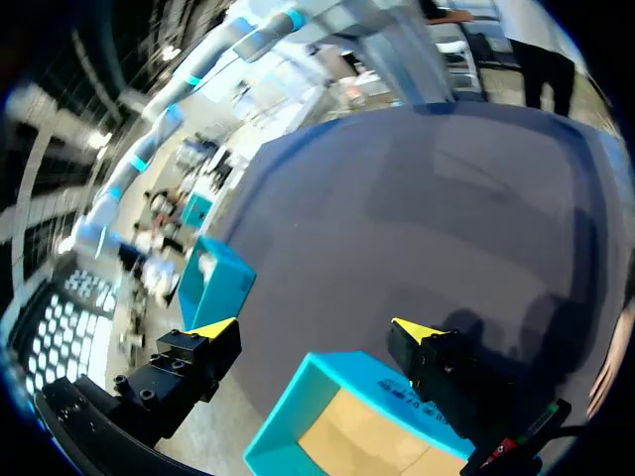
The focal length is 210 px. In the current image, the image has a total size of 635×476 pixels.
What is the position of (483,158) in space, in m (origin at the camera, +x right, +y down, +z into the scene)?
(0.338, -0.171, 0.295)

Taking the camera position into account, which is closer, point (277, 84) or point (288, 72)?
point (288, 72)

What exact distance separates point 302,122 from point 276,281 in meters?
3.008

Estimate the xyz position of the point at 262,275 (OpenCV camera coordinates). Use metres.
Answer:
(-0.162, 0.098, 0.621)

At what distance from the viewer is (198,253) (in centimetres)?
80.0

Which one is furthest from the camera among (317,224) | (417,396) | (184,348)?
(317,224)

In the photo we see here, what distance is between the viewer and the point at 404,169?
1.383 ft

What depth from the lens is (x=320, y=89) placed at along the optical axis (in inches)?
111.23

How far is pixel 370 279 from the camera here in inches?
15.11

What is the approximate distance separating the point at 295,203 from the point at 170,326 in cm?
476.7

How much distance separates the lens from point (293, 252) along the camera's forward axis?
564 millimetres

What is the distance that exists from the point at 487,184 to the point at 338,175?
0.389 meters

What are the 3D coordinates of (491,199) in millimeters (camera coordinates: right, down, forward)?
(311, -77, 268)

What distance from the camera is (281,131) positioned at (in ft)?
9.505

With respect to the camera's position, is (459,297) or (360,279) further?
(360,279)

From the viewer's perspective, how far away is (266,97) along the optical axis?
345.1 cm

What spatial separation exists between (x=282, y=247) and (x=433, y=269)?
0.417 meters

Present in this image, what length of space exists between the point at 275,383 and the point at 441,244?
474mm

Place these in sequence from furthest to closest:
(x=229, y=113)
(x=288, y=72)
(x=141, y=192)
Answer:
(x=141, y=192) > (x=229, y=113) > (x=288, y=72)

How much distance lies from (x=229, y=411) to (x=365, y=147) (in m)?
0.920

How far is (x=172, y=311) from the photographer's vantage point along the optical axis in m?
3.750

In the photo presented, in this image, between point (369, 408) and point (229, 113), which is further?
point (229, 113)

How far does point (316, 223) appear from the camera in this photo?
547 mm
